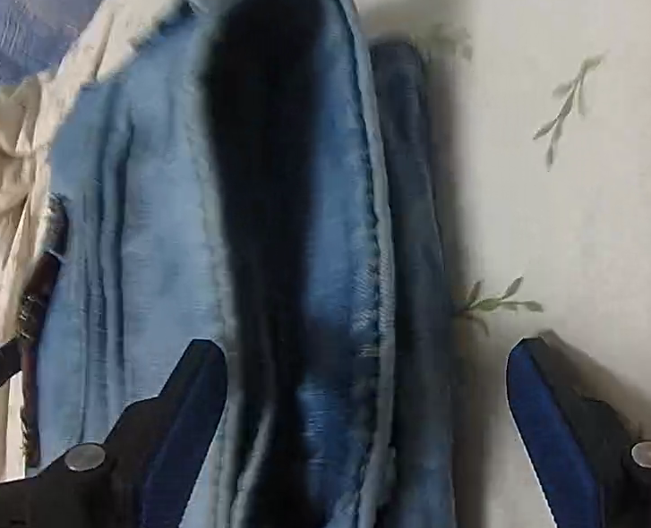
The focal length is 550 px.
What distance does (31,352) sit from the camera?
196 mm

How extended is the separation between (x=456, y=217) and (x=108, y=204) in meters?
0.100

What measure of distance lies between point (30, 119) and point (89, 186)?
0.458m

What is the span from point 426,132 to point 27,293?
164 millimetres

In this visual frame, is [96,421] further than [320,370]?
Yes

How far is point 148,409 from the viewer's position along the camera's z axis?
9.6cm

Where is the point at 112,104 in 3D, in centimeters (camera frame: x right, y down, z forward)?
(-6.6, -4.7, 15.5)

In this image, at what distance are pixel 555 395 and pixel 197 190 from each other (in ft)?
0.297

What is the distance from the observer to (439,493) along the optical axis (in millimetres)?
115

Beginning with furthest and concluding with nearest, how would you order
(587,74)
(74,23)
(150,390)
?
(74,23)
(150,390)
(587,74)

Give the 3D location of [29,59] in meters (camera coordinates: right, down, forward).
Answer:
(-0.358, -0.231, 0.552)

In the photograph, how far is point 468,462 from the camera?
0.398ft

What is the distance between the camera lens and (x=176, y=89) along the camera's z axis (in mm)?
127

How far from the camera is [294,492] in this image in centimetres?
12.4

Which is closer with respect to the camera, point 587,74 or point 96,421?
point 587,74

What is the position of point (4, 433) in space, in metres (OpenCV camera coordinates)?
(-0.321, 0.177, 0.464)

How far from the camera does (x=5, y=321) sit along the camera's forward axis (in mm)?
476

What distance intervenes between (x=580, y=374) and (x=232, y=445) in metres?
0.078

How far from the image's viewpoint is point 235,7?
0.383 ft

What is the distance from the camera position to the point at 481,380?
0.122 m

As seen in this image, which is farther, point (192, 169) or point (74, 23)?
point (74, 23)

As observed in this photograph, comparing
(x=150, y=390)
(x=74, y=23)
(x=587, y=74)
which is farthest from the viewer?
(x=74, y=23)

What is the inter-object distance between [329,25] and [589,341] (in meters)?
0.096
